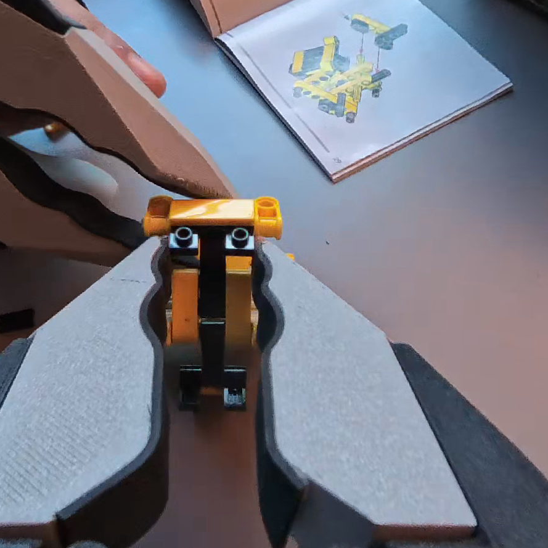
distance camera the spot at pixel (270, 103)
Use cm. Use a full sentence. The spot at pixel (270, 103) lies at roughly 25.8 centimetres from the camera.
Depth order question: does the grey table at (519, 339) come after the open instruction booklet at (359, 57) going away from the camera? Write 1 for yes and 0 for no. 0
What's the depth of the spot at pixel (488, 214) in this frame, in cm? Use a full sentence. The camera's distance to the spot at pixel (488, 214) comes out to 22.4 centimetres.
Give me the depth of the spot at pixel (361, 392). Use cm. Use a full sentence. The estimated depth of the spot at pixel (361, 392) from the camera is 8.5 centimetres.
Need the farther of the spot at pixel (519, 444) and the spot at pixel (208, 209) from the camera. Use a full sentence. Of the two, the spot at pixel (519, 444) and the spot at pixel (208, 209), the farther is the spot at pixel (519, 444).
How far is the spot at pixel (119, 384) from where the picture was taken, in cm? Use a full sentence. The picture puts the spot at pixel (119, 384) at a depth of 8.1 centimetres.
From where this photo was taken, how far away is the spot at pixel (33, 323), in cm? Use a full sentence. In this image, the depth of the spot at pixel (33, 323) is roughly 20.3 centimetres.
